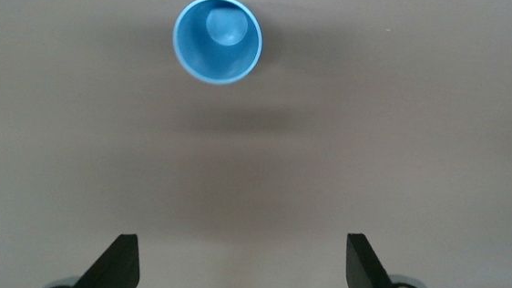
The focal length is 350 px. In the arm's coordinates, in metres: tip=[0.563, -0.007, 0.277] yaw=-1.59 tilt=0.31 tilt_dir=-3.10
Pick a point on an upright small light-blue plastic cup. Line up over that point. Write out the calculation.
Upright small light-blue plastic cup: at (216, 38)
Spot straight below the gripper: (251, 68)
Offset right in the picture: about -0.040 m
Offset up in the picture: about 0.036 m
Picture right, in the arm's axes = (cos(yaw), sin(yaw)) = (cos(-1.59), sin(-1.59)) = (-0.019, -1.000)
Picture up, in the arm's axes = (-sin(yaw), cos(yaw)) = (1.000, -0.019)
Move = offset right * picture right + offset up * picture up = -0.040 * (-0.019, -1.000) + 0.036 * (1.000, -0.019) = (0.037, 0.039) m
Target = tip + move = (0.563, -0.007) + (0.037, 0.039) = (0.600, 0.032) m
Length of the move = sqrt(0.037^2 + 0.039^2) = 0.054 m
Lined up already (within 0.02 m)? 0.054 >= 0.02, so no
